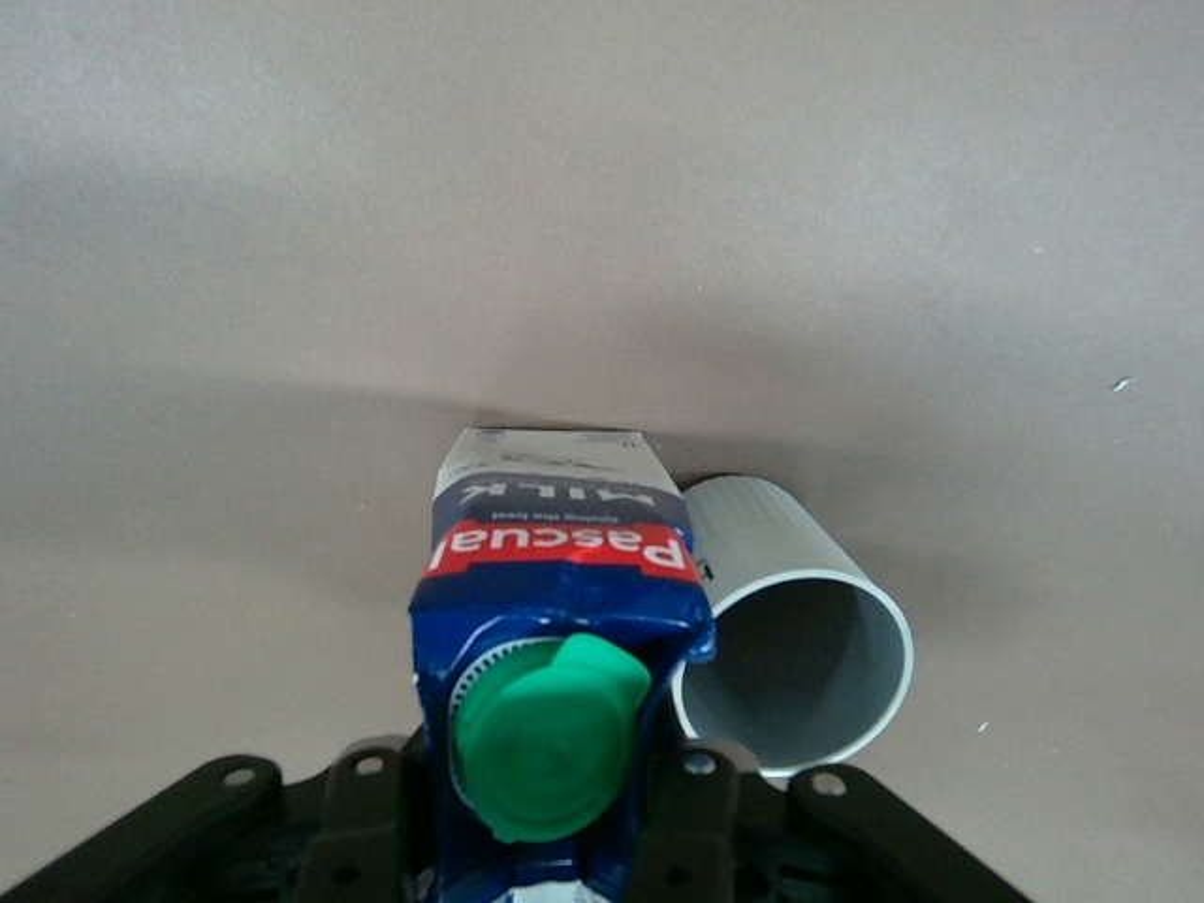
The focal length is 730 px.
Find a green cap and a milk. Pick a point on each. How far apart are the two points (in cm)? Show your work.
Green cap: pixel (546, 738), depth ≈ 11.4 cm
Milk: pixel (555, 621), depth ≈ 11.8 cm
Difference across the image ≈ 1.7 cm
Depth difference = 11.8 - 11.4 = 0.4 cm
Straight-line distance = √(difference across the image² + depth difference²) = √(1.7² + 0.4²) = 1.7 cm
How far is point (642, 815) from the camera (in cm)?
11.9
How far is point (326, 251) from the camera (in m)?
0.272
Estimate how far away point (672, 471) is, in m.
0.311
